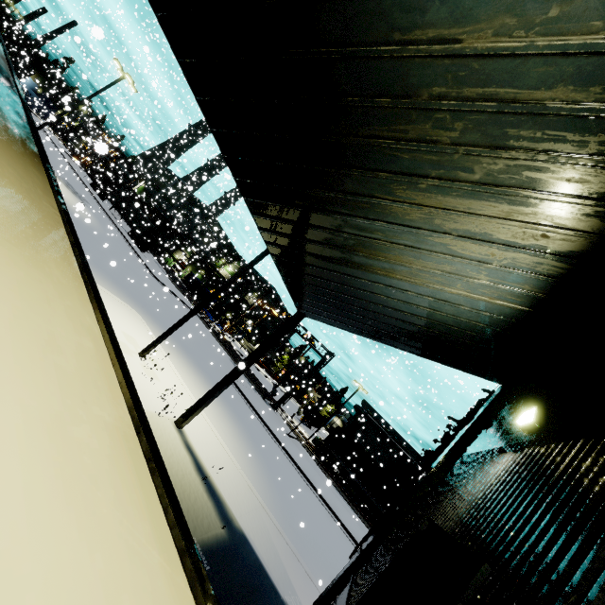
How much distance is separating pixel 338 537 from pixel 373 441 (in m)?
36.3

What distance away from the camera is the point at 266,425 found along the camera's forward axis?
74.5 ft

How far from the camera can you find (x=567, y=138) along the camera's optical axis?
2.93 meters

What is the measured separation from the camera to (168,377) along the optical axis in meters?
12.1

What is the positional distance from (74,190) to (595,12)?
4084 centimetres

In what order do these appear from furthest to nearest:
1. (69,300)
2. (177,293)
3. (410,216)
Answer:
(177,293) → (410,216) → (69,300)

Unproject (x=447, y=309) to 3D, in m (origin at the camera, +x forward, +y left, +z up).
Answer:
(6.31, -3.03, -0.15)

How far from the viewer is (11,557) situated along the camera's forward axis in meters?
0.51

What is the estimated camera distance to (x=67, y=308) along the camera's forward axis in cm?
120

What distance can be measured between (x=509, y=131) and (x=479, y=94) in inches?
20.0

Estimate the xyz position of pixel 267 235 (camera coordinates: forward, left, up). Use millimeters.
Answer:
(6973, 795, 1536)

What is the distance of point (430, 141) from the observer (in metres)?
3.53

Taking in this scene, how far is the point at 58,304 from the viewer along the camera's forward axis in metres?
1.15

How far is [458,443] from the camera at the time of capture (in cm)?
736

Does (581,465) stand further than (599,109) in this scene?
No

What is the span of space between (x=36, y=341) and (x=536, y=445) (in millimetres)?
4533

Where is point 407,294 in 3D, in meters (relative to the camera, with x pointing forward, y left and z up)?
(6.48, -2.26, 0.17)

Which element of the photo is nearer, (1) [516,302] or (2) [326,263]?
(1) [516,302]

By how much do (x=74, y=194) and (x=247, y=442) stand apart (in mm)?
30254

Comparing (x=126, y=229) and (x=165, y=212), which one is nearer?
(x=126, y=229)

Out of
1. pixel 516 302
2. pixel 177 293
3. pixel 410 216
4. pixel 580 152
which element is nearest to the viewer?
pixel 580 152

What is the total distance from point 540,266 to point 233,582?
8032 mm

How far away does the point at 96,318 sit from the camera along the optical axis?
1350mm
